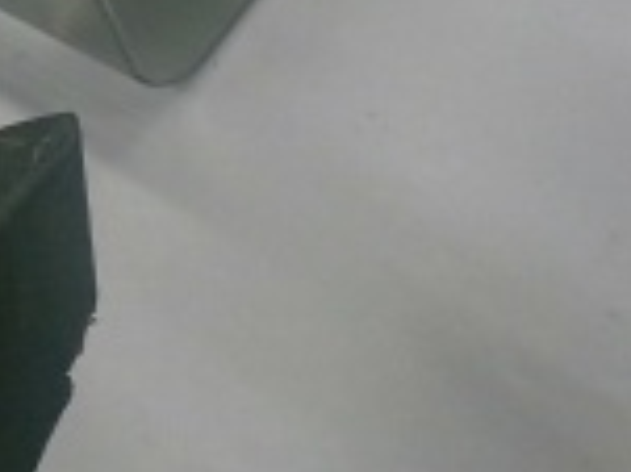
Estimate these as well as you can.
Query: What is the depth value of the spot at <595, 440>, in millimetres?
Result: roughly 146 mm
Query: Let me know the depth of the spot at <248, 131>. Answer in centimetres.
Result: roughly 17.2 cm
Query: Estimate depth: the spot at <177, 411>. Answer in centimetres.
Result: roughly 15.3 cm
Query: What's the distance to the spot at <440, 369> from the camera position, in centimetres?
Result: roughly 15.2 cm
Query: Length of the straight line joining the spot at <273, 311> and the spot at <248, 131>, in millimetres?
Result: roughly 36 mm
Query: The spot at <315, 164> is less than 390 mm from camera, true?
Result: yes
